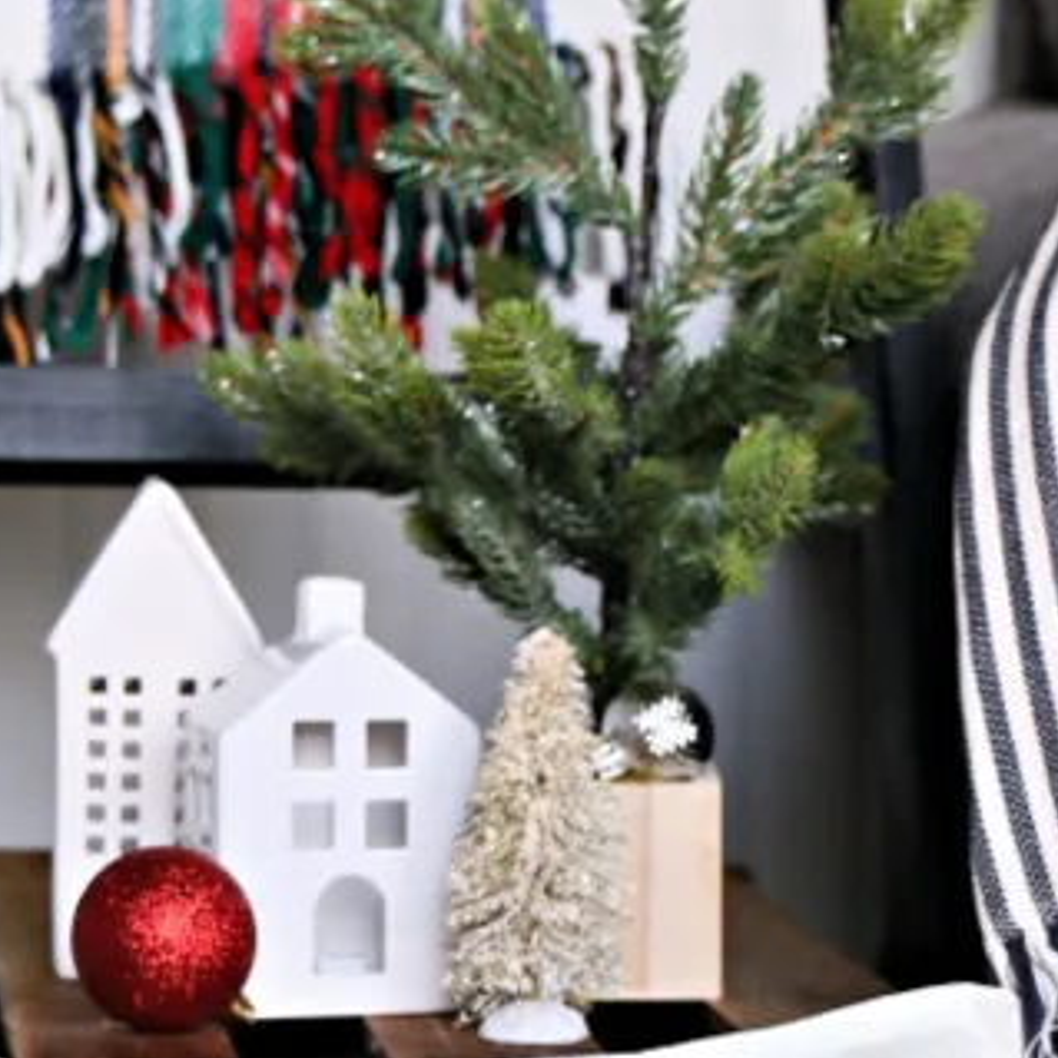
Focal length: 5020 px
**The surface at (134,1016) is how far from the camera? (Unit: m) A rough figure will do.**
Its depth is about 1.52 meters.

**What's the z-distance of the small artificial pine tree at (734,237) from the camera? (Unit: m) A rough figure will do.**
I'd estimate 1.57 meters.

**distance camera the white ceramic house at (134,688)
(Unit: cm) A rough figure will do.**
I'd say 166 centimeters.

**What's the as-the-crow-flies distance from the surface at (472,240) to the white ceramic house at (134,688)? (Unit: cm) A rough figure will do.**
About 20 centimeters.

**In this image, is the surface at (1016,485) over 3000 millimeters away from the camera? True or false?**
false

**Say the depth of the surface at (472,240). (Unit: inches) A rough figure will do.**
The depth is 67 inches.

